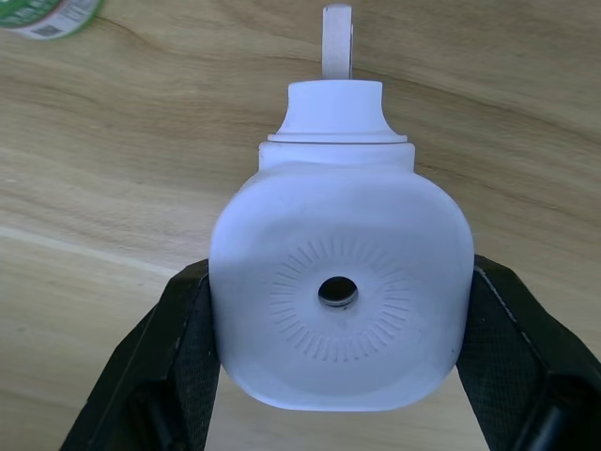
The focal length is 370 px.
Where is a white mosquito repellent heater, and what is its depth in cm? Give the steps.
Pixel: (341, 262)
Endpoints: (321, 409), (364, 81)
Size in the image = sqrt((364 - 321)^2 + (409 - 81)^2) = 331 px
True size: about 7.3 cm
Distance from the camera = focal length * true size / size in the image = 370 * 7.3 / 331 = 8.2 cm
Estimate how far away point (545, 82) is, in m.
0.110
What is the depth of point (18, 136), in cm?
12.3
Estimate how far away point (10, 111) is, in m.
0.121
